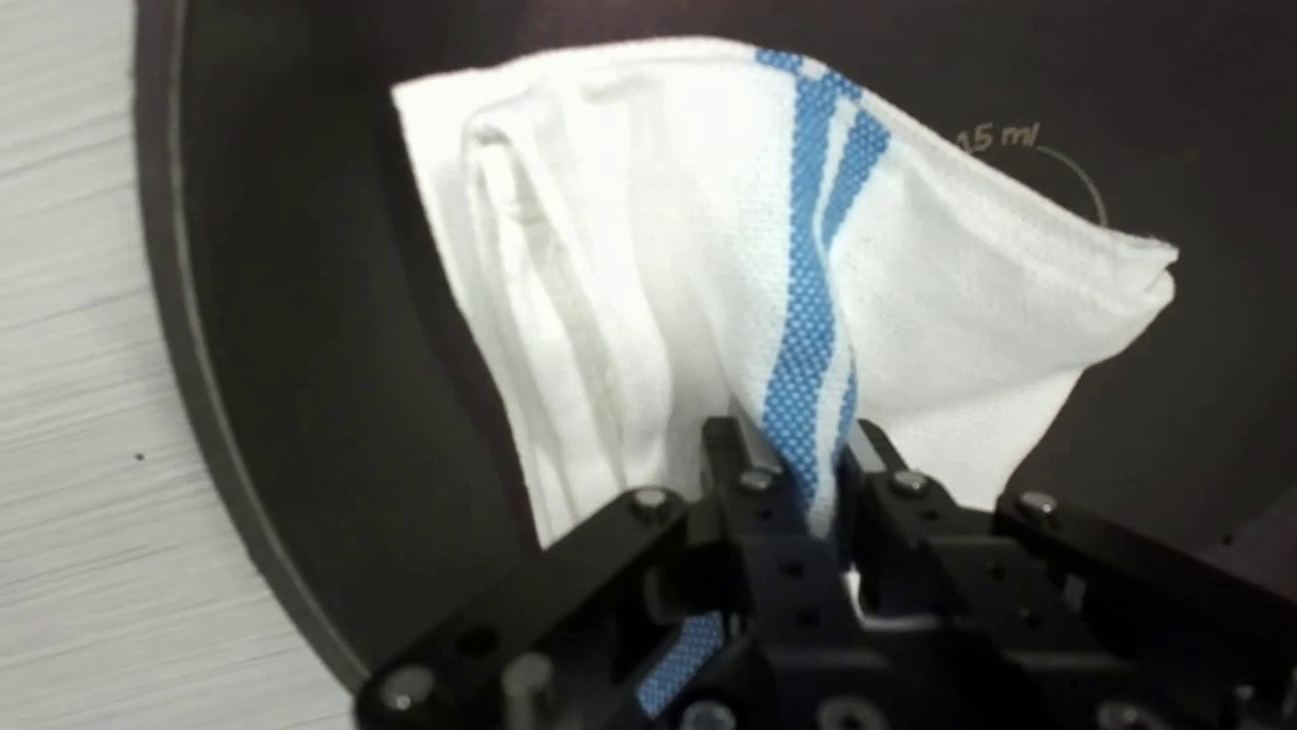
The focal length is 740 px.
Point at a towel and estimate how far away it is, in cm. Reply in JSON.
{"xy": [722, 239], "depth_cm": 14.4}
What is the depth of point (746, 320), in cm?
14.5
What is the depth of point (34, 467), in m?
0.189
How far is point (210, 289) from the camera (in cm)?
12.2
